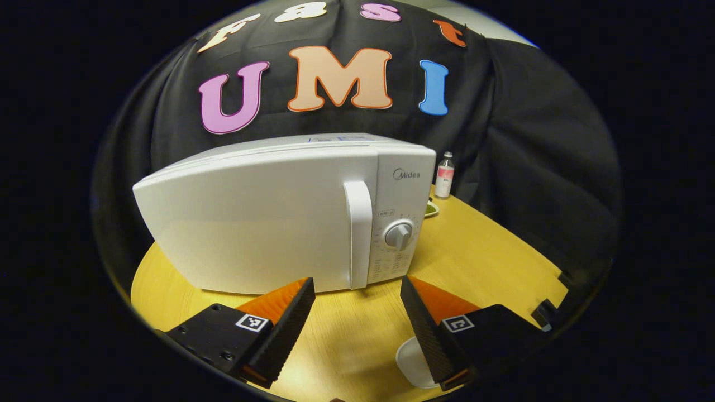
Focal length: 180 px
Query: Which is nearer in depth, the small bottle seen at (x=445, y=175) or the microwave oven seen at (x=268, y=217)?
Result: The microwave oven.
Query: Which is nearer in depth, the vertical white handle seen at (x=359, y=234) or the round wooden table seen at (x=491, y=250)?
Result: The vertical white handle.
Query: Which is nearer in depth, the point at (x=485, y=97) or the point at (x=331, y=291)?
Result: The point at (x=331, y=291).
Query: Which is nearer in depth, the point at (x=435, y=114) or the point at (x=268, y=117)?
Result: The point at (x=268, y=117).
Query: Which is nearer in depth, the point at (x=334, y=295) or the point at (x=451, y=229)?
Result: The point at (x=334, y=295).
Query: Camera-to-point at (x=238, y=211) range (meters)?
Result: 0.156 m.
Query: The vertical white handle seen at (x=359, y=234) to the point at (x=331, y=291), how far (meters)?
Result: 0.167 m.
